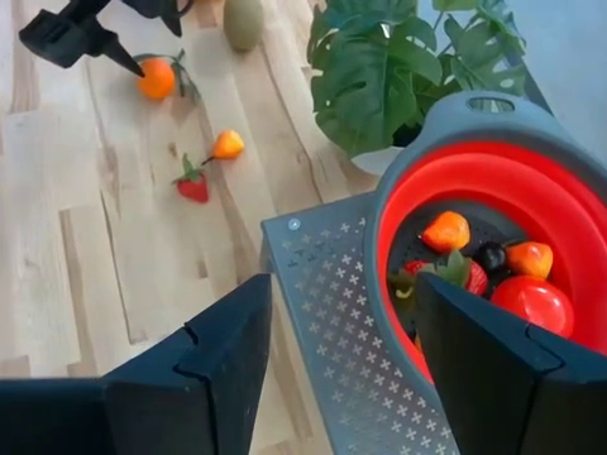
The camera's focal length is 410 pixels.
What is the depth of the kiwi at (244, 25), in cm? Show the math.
True span: about 4.8 cm
Opposite edges: (223, 25), (262, 25)
Span in the image = 262 - 223 = 39 px
Distance from the camera = focal length * true span / span in the image = 410 * 4.8 / 39 = 50.5 cm
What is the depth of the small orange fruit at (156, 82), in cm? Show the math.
True span: about 4.4 cm
Opposite edges: (156, 58), (156, 99)
Span in the image = 99 - 58 = 41 px
Distance from the camera = focal length * true span / span in the image = 410 * 4.4 / 41 = 44.0 cm
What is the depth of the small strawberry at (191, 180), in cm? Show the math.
True span: about 3.2 cm
Opposite edges: (179, 193), (201, 172)
Span in the image = sqrt((201 - 179)^2 + (193 - 172)^2) = 30 px
Distance from the camera = focal length * true span / span in the image = 410 * 3.2 / 30 = 43.7 cm
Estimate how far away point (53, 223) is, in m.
0.421
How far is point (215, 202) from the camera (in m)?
0.455
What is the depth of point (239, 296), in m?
0.090
